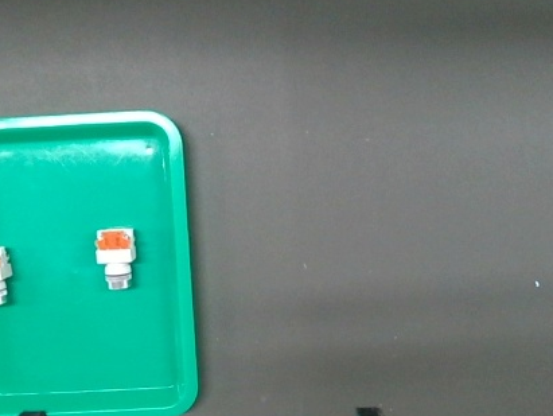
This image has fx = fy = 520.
Q1. How far apart are point (366,119) and point (534,22) in real space, point to point? Round it. Reply in plain English.
A1. It's about 20 cm.

Q2. What distance is point (534,22) from the camera at? Round it. Reply in plain English.
A2. Roughly 59 cm.

Q3. How far is point (366,119) from where the picture was taken? Round it. Reply in plain English.
A3. Close to 58 cm.

Q4. How far does point (485,73) lie from the point of view of this shot? Round it. Reply in plain English.
A4. Depth: 59 cm.

Q5. Less than 100 cm between the lens and point (393,302)?
A5. Yes.

Q6. From the camera, how far is point (307,319)? Round it. Reply in plain English.
A6. It's about 59 cm away.

